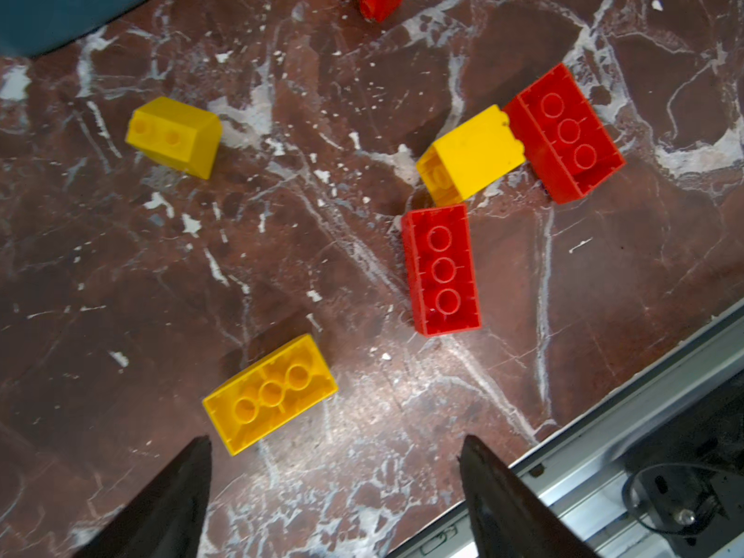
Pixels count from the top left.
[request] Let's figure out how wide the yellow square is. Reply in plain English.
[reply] The real width of the yellow square is roughly 32 mm.
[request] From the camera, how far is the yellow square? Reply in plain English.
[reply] Seen from the camera, the yellow square lies at a depth of 160 mm.
